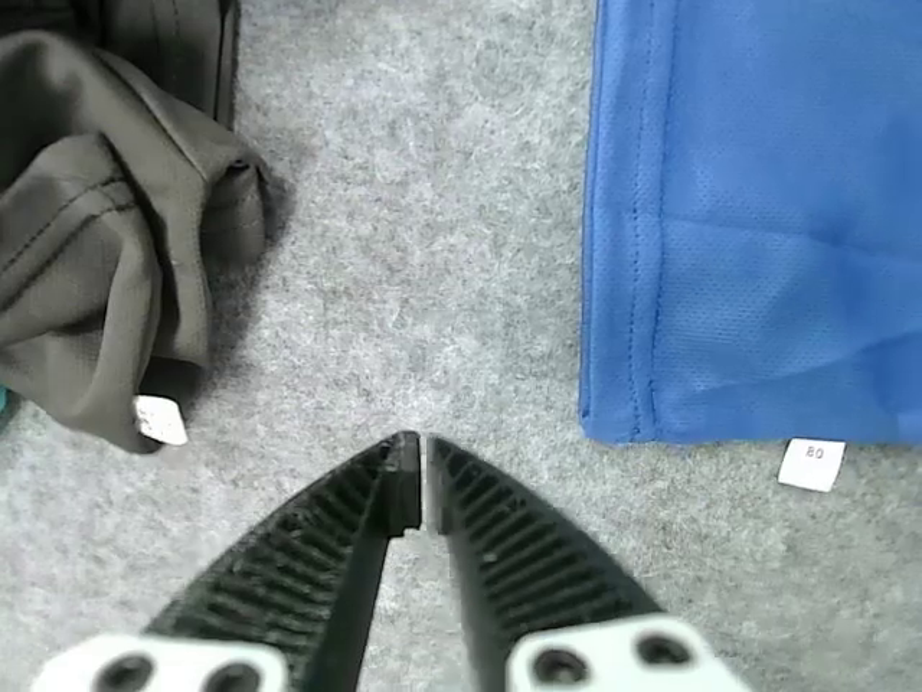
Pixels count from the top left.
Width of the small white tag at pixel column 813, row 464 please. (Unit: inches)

0.6 in

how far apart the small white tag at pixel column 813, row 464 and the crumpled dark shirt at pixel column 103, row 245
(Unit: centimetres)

20.1 cm

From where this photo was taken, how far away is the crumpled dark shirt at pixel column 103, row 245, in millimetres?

167 mm

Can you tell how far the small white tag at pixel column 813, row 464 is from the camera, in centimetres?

18.7 cm

